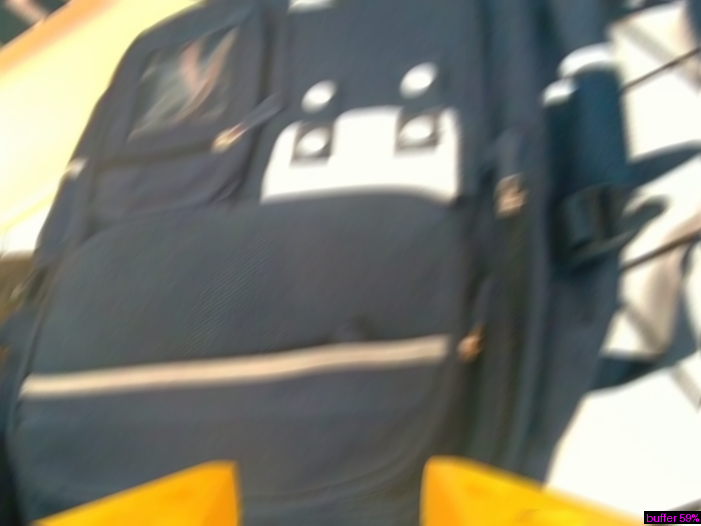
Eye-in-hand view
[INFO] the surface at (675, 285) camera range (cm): 24.7
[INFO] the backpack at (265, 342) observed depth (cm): 24.1
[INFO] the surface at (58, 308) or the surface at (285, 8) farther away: surface at (285, 8)
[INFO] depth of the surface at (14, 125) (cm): 45.0
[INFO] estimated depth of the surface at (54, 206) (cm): 37.1
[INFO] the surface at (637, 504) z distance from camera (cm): 20.6
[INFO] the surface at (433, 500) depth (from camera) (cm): 8.5
